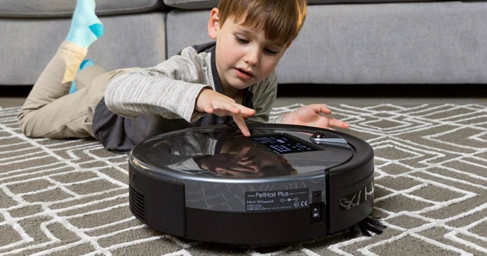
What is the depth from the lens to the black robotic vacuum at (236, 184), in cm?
129.2
